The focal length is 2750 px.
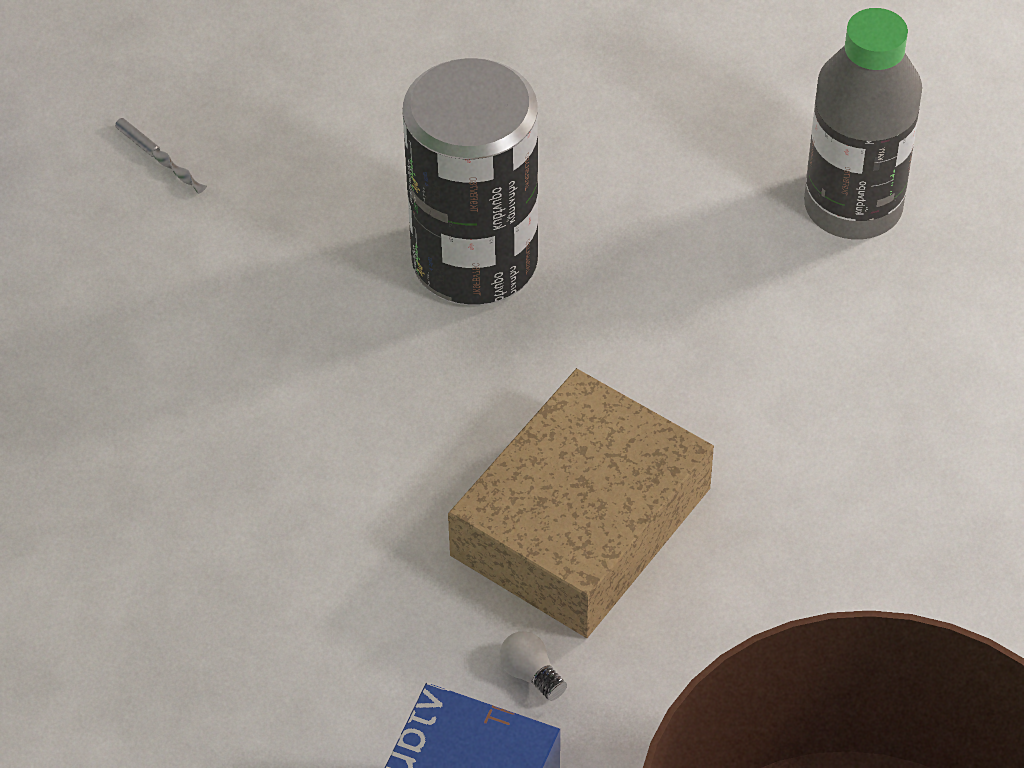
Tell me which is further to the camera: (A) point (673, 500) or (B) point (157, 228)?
(B) point (157, 228)

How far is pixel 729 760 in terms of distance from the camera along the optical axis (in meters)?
1.231

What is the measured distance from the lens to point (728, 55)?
60.07 inches

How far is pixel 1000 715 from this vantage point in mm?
1192

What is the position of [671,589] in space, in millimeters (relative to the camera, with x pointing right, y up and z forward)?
(76, -98, 1316)

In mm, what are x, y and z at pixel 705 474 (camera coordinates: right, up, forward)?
(94, -44, 1332)

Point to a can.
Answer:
(472, 180)

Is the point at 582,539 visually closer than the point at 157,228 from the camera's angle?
Yes

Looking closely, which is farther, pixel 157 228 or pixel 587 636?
pixel 157 228

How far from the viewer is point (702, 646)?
4.254 ft

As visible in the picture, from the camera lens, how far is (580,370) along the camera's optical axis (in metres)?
1.348

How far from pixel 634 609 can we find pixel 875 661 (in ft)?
0.494

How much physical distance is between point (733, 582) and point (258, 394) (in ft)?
0.853

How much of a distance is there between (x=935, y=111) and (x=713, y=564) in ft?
1.057

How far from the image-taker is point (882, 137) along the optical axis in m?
1.382

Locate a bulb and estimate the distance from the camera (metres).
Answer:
(531, 663), 1.271 metres

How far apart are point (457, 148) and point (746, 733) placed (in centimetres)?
31.6

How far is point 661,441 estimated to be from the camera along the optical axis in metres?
1.321

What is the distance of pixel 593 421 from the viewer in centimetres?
132.9
